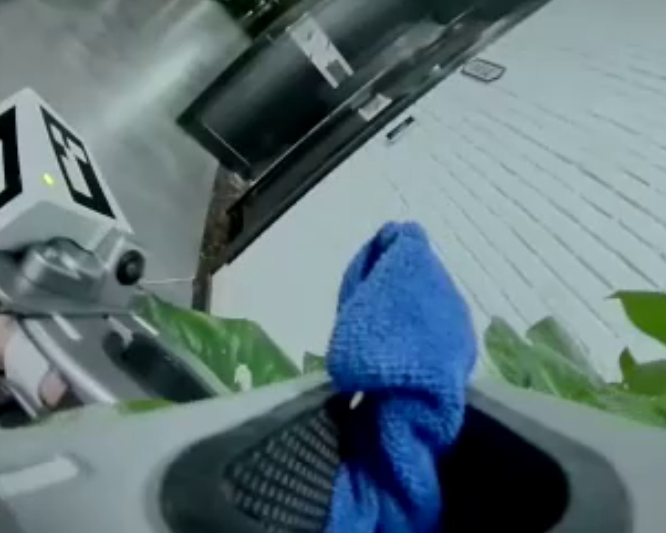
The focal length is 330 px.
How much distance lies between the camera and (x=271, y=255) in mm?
1611

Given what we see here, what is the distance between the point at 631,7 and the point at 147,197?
284.1 centimetres

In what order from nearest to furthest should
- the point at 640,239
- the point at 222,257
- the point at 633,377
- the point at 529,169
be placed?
the point at 633,377 < the point at 640,239 < the point at 529,169 < the point at 222,257

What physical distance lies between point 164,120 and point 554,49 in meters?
3.091

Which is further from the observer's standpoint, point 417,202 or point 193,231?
point 193,231

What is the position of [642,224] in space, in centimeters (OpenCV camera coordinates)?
(68.0, -7.1, 54.1)

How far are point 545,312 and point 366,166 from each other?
1.025 meters

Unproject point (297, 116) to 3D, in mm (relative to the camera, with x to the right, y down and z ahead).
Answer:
(-389, -1465, 3119)

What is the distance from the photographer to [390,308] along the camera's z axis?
2.94 inches

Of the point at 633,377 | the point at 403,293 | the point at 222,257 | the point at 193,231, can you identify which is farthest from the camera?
the point at 193,231

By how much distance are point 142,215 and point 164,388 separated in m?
2.146

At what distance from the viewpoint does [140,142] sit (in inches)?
92.40

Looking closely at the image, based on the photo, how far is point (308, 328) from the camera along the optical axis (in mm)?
1165

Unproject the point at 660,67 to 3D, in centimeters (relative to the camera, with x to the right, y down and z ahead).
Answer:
(101.0, -60.6, 61.2)

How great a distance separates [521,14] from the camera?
124.2cm

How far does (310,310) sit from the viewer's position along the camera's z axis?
120.6cm

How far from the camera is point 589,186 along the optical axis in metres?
0.672

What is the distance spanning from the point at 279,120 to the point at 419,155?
91.35 inches

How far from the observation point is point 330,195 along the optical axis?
59.68 inches

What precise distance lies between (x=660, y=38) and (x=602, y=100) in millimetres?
410

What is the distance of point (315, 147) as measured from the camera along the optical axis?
8.121ft

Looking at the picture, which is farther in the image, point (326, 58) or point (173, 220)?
point (326, 58)

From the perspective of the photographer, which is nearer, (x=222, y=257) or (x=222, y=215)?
(x=222, y=257)
